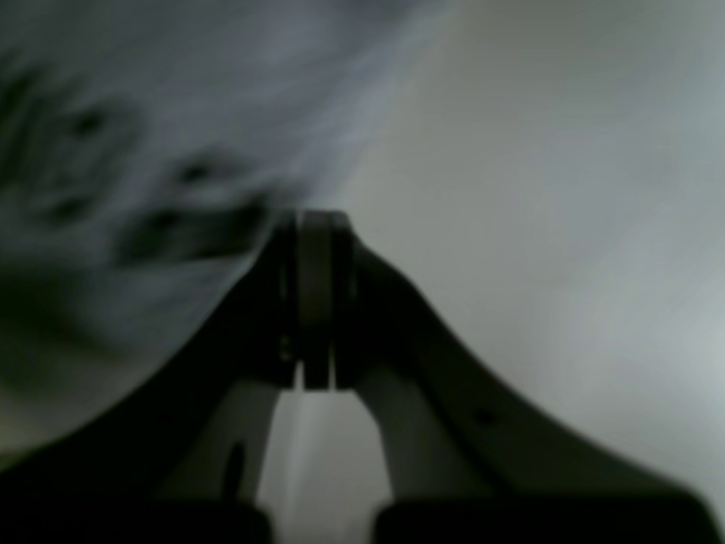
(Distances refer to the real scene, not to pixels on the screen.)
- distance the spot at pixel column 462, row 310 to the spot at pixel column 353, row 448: 69 mm
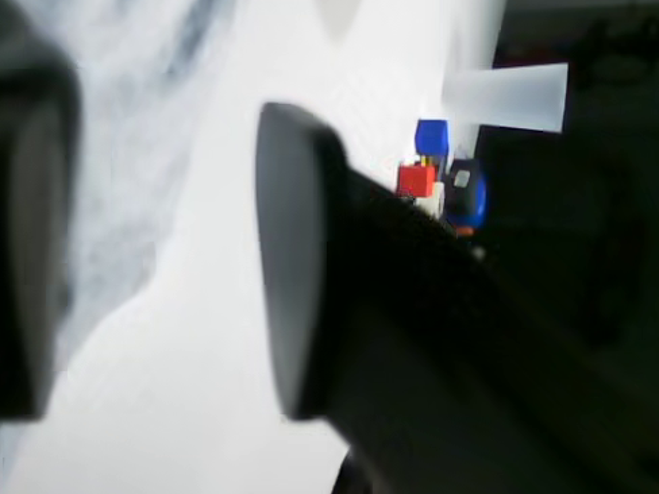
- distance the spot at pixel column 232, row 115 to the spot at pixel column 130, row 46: 118 mm
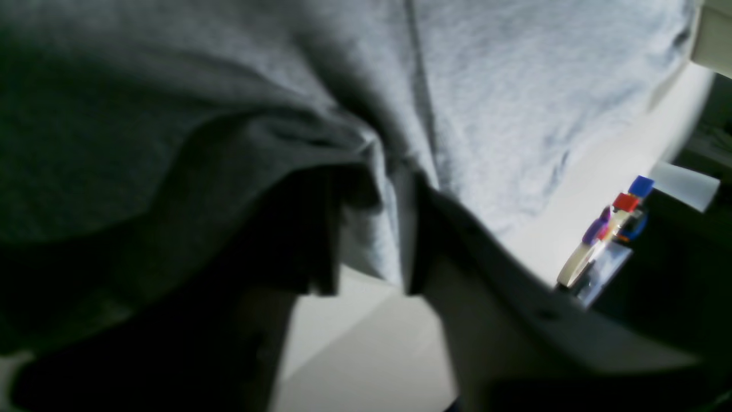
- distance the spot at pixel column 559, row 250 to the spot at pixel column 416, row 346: 387 mm
